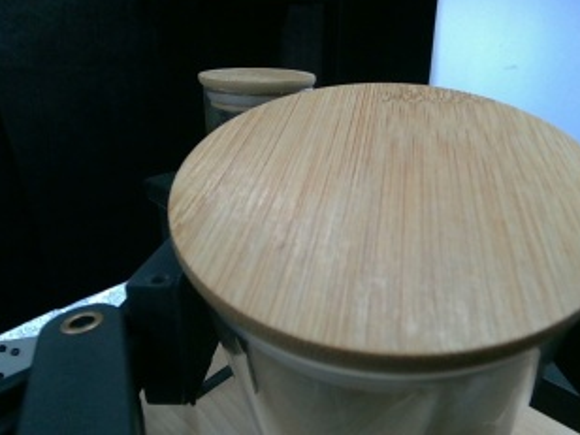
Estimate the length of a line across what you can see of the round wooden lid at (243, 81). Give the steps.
Real size ≈ 6.2 cm
Opposite edges: (200, 81), (313, 81)
Size in the image = 313 - 200 = 113 px
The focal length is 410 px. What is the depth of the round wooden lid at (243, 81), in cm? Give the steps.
Distance from the camera = focal length * real size / size in the image = 410 * 6.2 / 113 = 22.5 cm
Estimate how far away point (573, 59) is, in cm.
149.4
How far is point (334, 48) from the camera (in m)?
1.48
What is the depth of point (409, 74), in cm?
156.1
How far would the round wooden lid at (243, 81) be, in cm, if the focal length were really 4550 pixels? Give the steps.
Distance from the camera = focal length * real size / size in the image = 4550 * 6.2 / 113 = 249.6 cm
